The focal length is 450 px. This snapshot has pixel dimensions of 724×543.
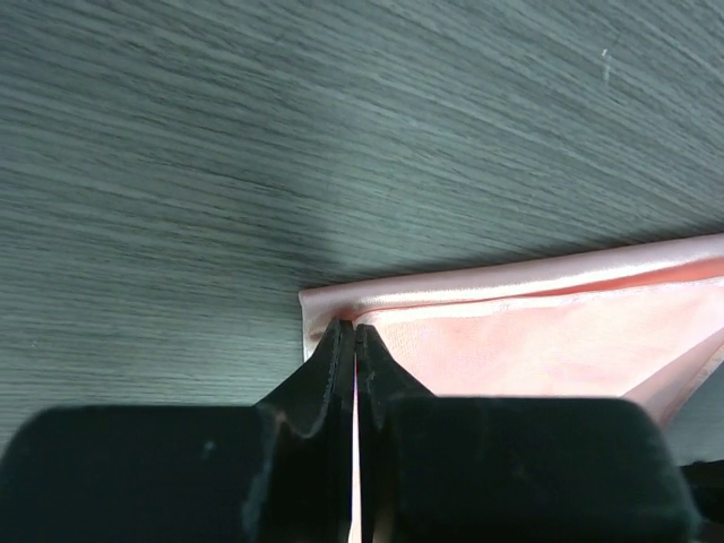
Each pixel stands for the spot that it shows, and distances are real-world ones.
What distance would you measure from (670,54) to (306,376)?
14.8 centimetres

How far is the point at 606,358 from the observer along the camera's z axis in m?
0.222

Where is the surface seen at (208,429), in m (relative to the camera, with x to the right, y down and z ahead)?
(-0.011, 0.012, 0.033)

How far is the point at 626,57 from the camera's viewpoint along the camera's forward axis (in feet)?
0.437

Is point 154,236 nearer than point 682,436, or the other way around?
point 154,236

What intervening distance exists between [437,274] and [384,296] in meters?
0.021

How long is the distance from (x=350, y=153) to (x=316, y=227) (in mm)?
24

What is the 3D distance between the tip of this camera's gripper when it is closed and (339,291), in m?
0.013

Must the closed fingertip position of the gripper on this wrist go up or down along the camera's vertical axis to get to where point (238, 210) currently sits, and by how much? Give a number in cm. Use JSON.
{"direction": "up", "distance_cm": 3.5}

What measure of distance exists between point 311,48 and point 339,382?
7.8cm

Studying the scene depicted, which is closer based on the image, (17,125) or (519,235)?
(17,125)

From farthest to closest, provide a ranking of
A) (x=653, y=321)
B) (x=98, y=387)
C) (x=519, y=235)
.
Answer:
(x=653, y=321), (x=519, y=235), (x=98, y=387)

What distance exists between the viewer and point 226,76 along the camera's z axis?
0.103 metres

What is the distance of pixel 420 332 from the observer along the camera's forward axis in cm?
16.8

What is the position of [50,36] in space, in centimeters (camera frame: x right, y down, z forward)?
(-6.3, -4.8, 8.9)

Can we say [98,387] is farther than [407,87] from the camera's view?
Yes

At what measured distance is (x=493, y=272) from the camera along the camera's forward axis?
0.538ft

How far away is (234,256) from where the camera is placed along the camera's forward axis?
0.424 ft

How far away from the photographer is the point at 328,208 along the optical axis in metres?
0.130

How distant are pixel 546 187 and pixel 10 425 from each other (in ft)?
0.624

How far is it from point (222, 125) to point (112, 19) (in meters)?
0.029

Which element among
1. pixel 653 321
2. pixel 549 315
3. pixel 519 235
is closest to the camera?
pixel 519 235

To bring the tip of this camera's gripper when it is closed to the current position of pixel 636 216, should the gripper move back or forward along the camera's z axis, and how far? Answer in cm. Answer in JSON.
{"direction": "forward", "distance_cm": 2.5}

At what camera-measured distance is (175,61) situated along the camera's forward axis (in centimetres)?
9.8

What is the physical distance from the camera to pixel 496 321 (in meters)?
0.178

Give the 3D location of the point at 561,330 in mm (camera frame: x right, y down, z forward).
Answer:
(88, 25, 195)

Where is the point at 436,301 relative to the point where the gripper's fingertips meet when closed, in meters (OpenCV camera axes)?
(0.030, -0.008, 0.010)
